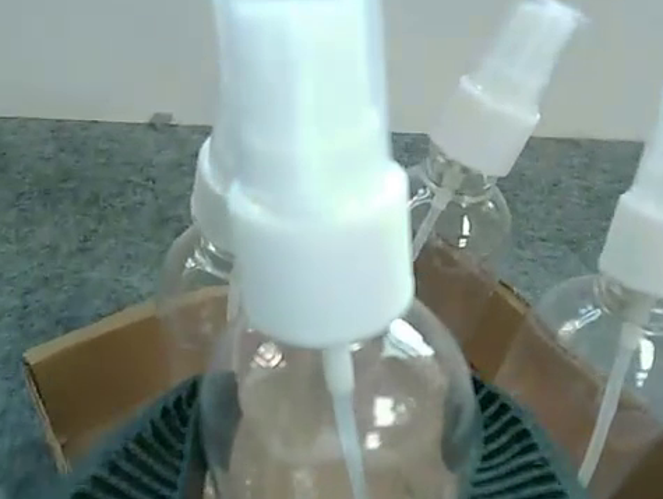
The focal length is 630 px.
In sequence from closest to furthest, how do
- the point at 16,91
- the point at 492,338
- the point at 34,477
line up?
the point at 34,477, the point at 492,338, the point at 16,91

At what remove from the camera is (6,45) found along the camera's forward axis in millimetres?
305

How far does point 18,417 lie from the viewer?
20.8 cm

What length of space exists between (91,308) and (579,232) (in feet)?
0.77

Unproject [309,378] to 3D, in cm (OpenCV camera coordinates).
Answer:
(-0.3, 1.7, 8.3)

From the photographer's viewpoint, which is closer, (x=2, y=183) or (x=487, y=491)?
(x=487, y=491)

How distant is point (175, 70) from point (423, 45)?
129mm

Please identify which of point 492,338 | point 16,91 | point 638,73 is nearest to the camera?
point 492,338

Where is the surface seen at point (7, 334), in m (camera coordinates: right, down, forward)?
(-0.121, 0.032, 0.231)

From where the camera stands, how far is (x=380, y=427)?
0.276ft

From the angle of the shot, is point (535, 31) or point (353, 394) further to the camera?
point (535, 31)

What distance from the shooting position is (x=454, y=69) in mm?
341

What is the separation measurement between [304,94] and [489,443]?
6.1 centimetres

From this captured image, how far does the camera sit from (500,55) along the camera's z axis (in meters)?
0.15

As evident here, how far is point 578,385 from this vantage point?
151 mm

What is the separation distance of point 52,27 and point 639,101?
318 mm

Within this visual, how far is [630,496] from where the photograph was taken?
20.6 cm

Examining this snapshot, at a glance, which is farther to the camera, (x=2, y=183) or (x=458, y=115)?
(x=2, y=183)

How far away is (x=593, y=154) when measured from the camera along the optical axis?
1.229 feet

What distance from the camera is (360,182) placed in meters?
0.07

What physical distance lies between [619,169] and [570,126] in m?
0.04

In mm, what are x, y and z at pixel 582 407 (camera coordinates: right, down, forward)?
(60, 38, 152)
